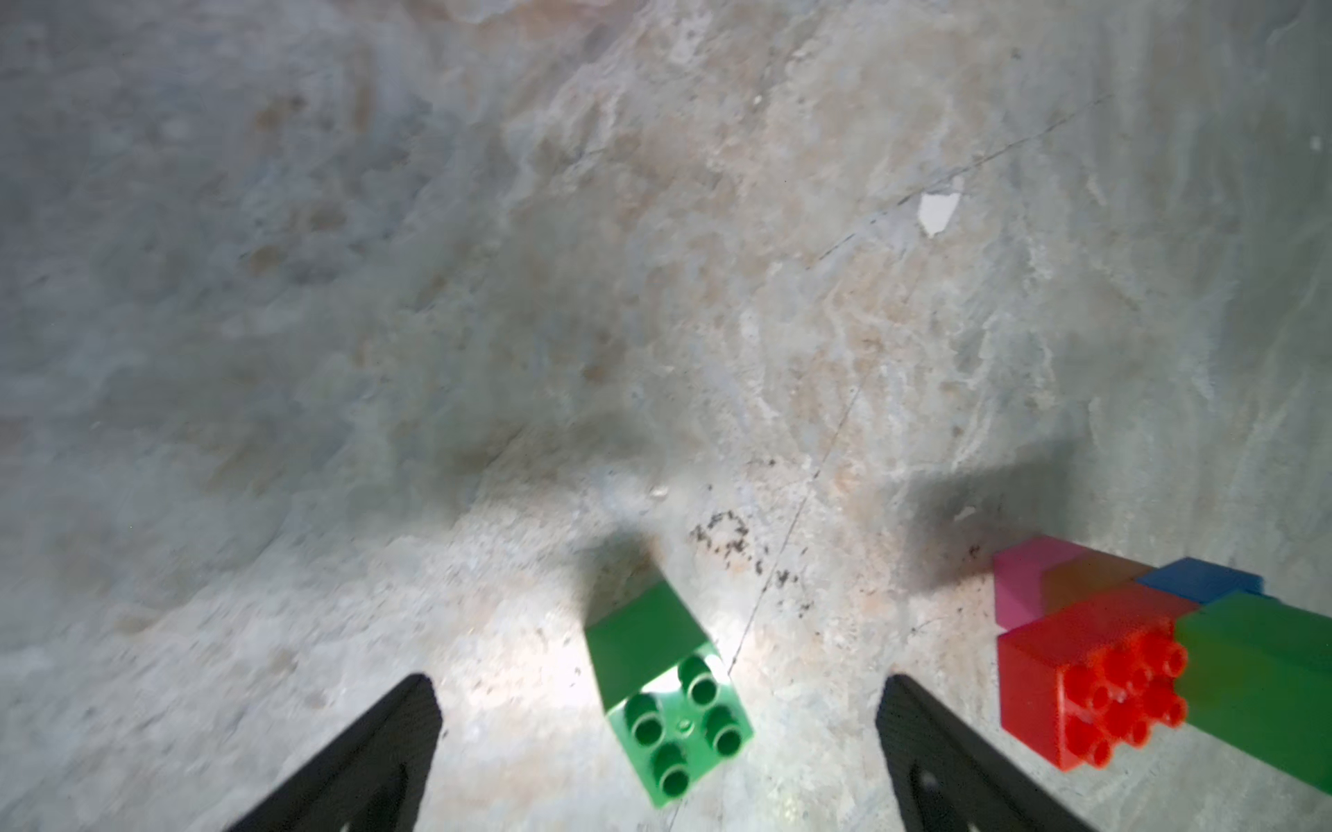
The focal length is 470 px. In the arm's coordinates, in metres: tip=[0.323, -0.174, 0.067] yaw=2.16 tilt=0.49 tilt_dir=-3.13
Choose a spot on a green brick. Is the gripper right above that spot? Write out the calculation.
Green brick: pixel (677, 717)
Going straight down, the gripper lands at: (606, 576)
Offset right in the image ≈ 0.012 m
Offset up in the image ≈ -0.024 m
Image right, in the arm's axes = (cos(yaw), sin(yaw)) = (cos(2.16), sin(2.16)) = (-0.556, 0.831)
Image up, in the arm's axes = (-sin(yaw), cos(yaw)) = (-0.831, -0.556)
Move = offset right * image right + offset up * image up = 0.012 * (-0.556, 0.831) + (-0.024) * (-0.831, -0.556) = (0.013, 0.023) m
Target = tip + move = (0.323, -0.174) + (0.013, 0.023) = (0.336, -0.151) m
Distance to move = sqrt(0.013^2 + 0.023^2) = 0.026 m
Lined up (within 0.02 m)? 0.026 >= 0.02, so no
